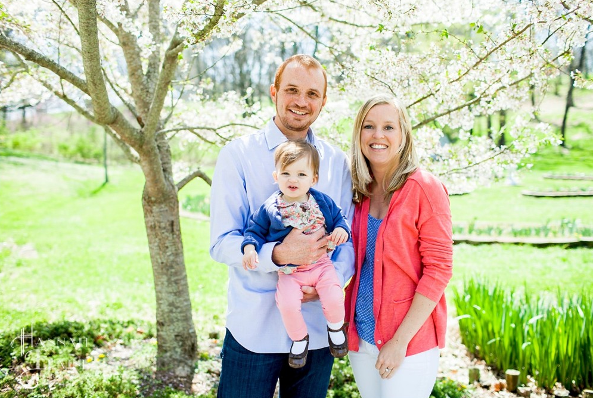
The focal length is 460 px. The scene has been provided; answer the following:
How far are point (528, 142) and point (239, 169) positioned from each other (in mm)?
2580

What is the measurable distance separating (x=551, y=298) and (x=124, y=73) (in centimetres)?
530

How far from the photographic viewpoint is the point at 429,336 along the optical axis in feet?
5.97

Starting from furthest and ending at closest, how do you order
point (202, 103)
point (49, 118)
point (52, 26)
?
point (49, 118) → point (202, 103) → point (52, 26)

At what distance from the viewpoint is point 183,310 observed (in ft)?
11.5

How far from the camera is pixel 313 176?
5.93 ft

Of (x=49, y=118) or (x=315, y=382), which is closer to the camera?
(x=315, y=382)

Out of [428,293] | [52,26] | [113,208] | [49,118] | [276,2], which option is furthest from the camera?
[49,118]

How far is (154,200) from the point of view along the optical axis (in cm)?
337

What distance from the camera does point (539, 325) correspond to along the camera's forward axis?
3397mm

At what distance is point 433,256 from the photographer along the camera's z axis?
1746 millimetres

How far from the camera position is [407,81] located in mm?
3402

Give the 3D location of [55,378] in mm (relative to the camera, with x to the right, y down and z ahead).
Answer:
(-1626, 1211, 3079)

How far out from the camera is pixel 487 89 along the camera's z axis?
3.21 m

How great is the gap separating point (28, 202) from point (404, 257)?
38.0 ft

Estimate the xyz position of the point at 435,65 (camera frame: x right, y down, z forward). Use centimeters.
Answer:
(101, -97, 331)

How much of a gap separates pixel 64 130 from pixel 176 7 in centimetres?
1559

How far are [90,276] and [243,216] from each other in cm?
562

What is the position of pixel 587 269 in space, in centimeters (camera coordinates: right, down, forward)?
(430, 104, 669)

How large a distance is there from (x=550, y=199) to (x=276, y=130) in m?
10.1

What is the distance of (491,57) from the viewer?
3.25 m

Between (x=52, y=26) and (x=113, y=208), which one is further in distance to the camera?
(x=113, y=208)
